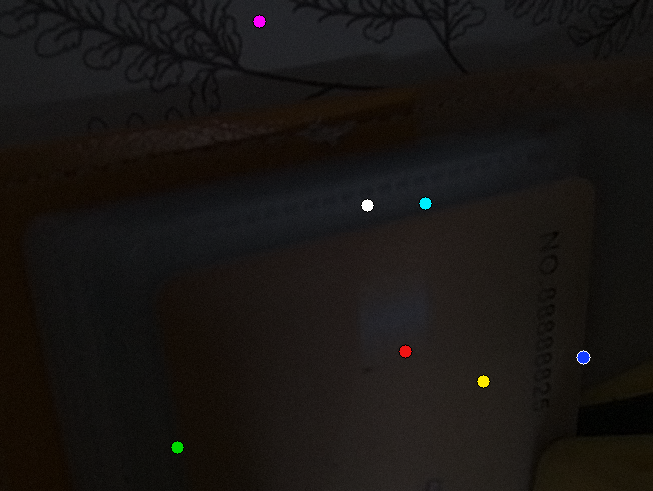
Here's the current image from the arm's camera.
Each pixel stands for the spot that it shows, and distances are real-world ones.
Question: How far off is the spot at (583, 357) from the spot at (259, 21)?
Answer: Somewhere around 0.063 metres.

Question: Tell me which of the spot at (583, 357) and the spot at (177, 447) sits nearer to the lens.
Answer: That's the spot at (177, 447).

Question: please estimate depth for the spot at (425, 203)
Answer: Close to 0.087 metres.

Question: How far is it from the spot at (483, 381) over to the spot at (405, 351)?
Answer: 0.013 metres

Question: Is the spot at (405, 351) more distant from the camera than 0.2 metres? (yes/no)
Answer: No.

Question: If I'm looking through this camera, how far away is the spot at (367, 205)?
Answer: Close to 0.084 metres.

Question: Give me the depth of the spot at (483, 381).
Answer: The camera is 0.097 metres from the spot at (483, 381).

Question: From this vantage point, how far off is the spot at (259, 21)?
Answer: It's roughly 0.087 metres from the lens.

